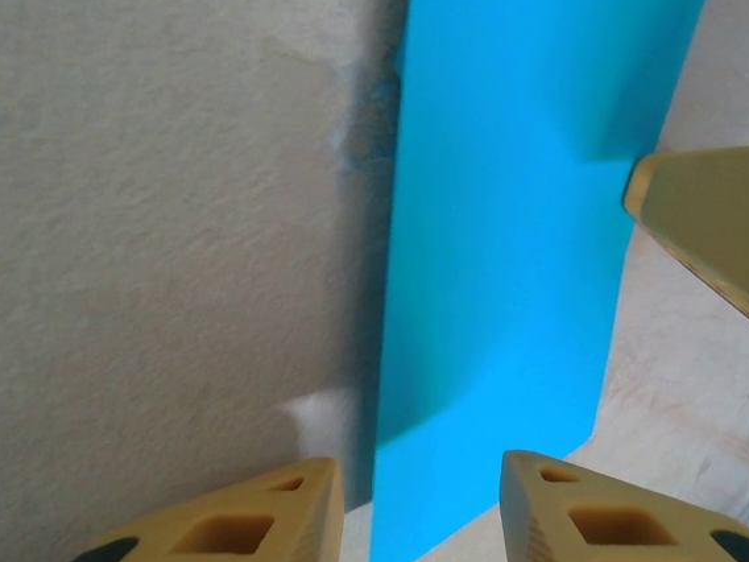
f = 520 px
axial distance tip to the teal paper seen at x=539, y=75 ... 4 cm
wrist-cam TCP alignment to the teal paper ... Right 2 cm; up 7 cm
